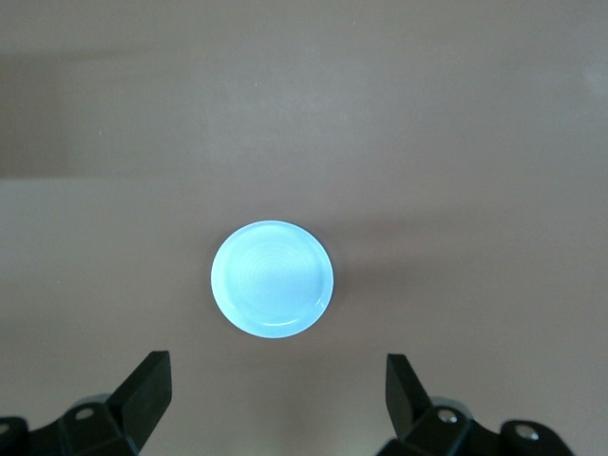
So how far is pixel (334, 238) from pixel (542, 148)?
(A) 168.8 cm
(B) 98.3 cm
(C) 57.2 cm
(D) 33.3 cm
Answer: D
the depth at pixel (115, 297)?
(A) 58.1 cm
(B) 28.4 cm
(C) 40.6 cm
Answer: A
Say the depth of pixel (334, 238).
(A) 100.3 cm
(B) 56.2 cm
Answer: B
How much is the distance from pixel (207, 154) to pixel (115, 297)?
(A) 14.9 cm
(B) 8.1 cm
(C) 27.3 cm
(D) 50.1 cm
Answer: C
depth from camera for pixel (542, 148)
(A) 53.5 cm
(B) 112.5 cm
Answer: A
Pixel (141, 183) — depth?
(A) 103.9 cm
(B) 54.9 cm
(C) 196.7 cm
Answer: B
